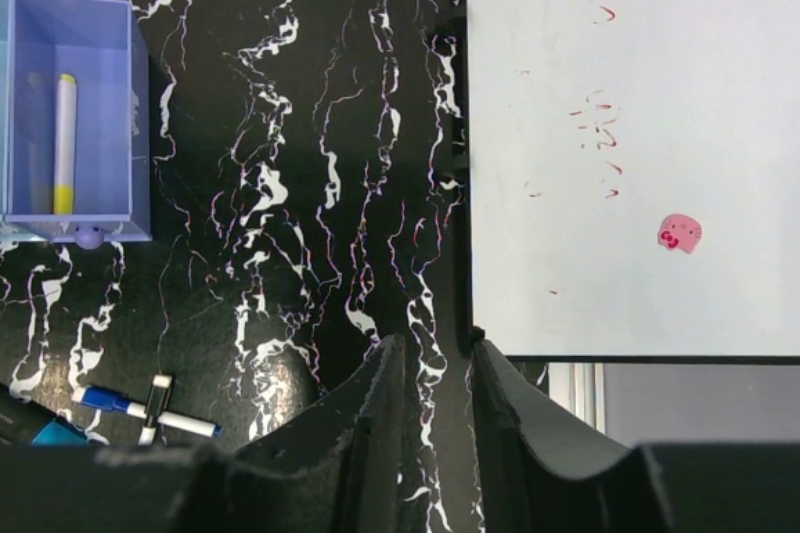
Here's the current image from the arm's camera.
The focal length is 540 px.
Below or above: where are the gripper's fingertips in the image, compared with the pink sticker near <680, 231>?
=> In the image, the gripper's fingertips are below the pink sticker near <680, 231>.
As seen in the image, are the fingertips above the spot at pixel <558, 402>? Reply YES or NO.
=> YES.
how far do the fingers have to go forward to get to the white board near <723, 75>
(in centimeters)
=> Approximately 25.7 cm.
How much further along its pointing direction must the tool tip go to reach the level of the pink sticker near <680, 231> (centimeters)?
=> It's 18.3 cm.
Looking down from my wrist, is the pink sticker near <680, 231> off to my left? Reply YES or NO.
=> NO
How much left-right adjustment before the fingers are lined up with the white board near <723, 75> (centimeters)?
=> 19.3 cm right to line up with the white board near <723, 75>.
